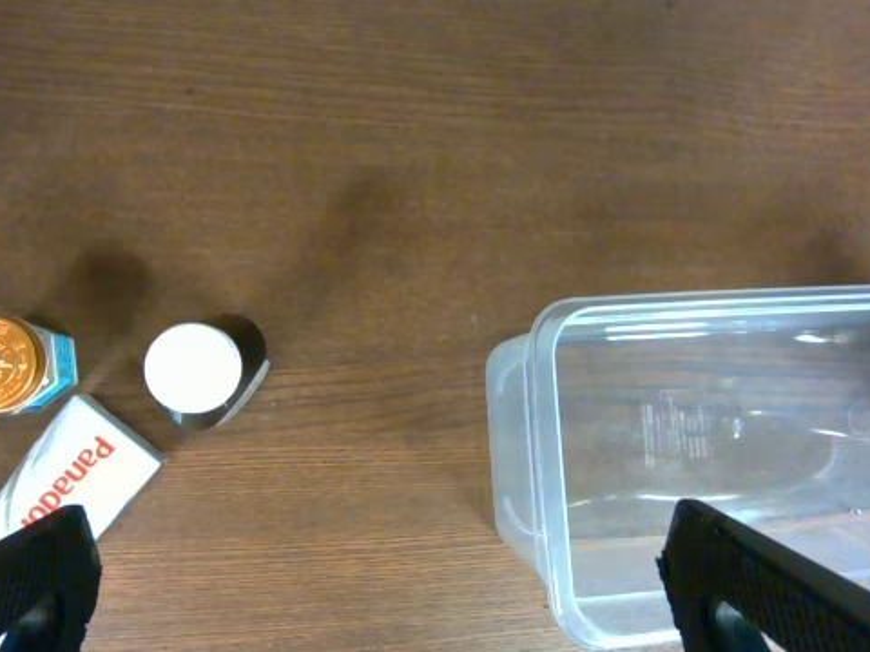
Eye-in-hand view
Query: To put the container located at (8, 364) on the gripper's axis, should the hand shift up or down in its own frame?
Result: It's down.
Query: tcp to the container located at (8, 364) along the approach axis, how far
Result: 13.6 cm ahead.
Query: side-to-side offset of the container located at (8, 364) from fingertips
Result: Close to 15.4 cm to the left.
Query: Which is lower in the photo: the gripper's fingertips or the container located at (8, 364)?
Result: The gripper's fingertips are lower in the photo.
